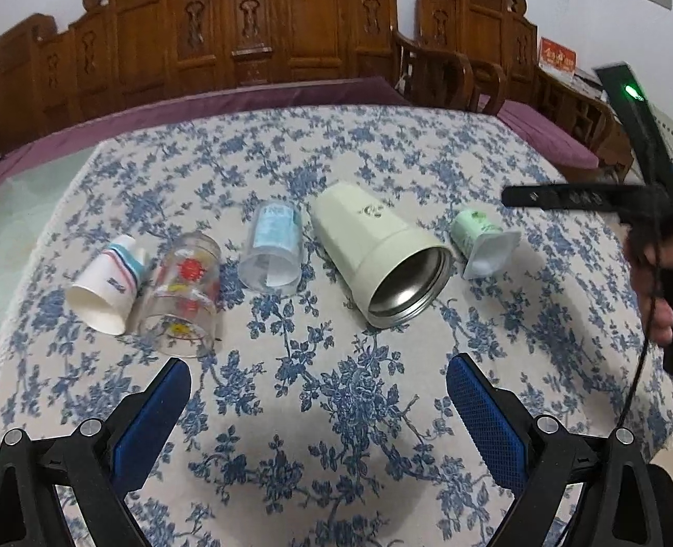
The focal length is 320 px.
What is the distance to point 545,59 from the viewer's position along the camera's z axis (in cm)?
113.6

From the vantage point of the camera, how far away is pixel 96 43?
0.773 m

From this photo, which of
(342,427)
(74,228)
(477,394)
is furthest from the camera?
(74,228)

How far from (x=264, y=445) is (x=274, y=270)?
154 mm

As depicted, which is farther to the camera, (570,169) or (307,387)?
(570,169)

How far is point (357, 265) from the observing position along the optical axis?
0.255 m

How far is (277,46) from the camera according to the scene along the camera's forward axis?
39.65 inches

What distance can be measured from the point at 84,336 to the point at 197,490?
0.645 feet

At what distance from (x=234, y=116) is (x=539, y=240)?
0.610m

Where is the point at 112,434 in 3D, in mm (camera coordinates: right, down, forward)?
(-61, 45, 64)

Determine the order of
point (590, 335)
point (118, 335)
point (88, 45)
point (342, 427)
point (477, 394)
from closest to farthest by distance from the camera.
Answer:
point (477, 394) → point (342, 427) → point (118, 335) → point (590, 335) → point (88, 45)

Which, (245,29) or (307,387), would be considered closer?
(307,387)

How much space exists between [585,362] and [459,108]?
29.55 inches

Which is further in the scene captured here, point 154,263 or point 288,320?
point 154,263

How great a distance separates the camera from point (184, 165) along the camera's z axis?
45.8 cm

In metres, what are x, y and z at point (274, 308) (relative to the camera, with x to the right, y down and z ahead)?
(-0.059, 0.033, 0.299)

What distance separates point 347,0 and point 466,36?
22.55 inches

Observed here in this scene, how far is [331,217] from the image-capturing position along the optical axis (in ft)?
0.972

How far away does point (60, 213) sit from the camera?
14.73 inches

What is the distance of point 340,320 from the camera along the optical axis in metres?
0.293

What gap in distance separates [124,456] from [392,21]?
1482 millimetres

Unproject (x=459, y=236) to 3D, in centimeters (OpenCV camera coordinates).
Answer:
(14.2, -4.1, 34.6)

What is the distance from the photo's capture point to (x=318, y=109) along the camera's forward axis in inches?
24.37
